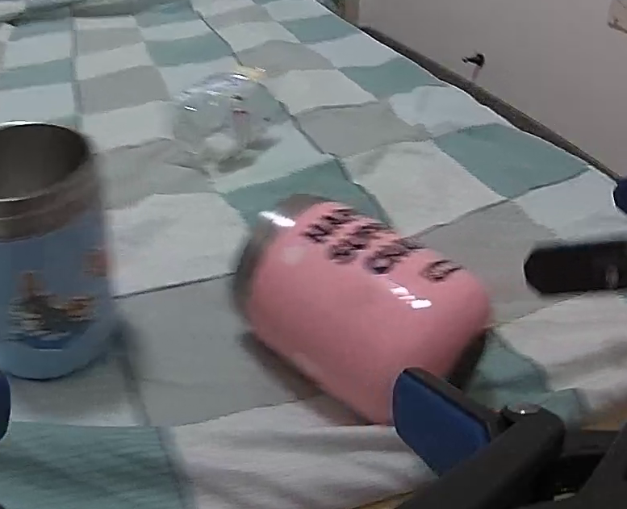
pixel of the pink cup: (359, 303)
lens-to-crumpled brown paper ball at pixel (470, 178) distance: no crumpled brown paper ball in this image
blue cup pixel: (28, 251)
